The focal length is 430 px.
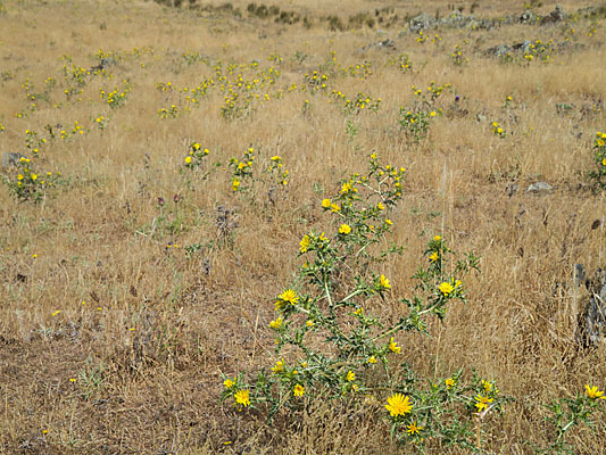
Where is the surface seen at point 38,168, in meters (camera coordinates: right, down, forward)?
(-3.34, -0.74, 5.53)

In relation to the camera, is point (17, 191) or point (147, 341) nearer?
point (147, 341)

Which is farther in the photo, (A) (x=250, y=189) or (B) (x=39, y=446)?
(A) (x=250, y=189)

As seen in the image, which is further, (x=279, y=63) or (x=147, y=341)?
(x=279, y=63)

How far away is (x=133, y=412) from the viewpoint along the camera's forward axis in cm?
208

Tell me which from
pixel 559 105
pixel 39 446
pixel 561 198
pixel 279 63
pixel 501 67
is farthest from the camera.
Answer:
pixel 279 63

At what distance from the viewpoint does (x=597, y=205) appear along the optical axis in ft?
11.7

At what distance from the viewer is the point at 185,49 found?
1455 centimetres

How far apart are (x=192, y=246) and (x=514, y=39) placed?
12.3 m

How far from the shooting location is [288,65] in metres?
11.5

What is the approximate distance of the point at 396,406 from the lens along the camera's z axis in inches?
57.1

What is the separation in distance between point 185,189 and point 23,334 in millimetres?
2207

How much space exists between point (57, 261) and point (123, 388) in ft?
5.54

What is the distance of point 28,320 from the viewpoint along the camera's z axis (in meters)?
2.64

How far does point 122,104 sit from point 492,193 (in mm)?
6828

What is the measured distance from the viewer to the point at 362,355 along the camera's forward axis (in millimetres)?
1765

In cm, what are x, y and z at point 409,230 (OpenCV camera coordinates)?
(85, 2, 341)

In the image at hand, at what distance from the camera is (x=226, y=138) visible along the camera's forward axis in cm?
603

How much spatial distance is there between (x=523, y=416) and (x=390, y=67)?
30.5ft

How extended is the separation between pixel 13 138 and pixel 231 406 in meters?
6.78

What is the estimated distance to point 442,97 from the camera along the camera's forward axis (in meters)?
7.58

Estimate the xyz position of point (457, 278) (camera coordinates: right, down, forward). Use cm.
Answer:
(97, 32, 268)

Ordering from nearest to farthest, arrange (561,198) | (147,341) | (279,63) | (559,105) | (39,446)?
(39,446)
(147,341)
(561,198)
(559,105)
(279,63)
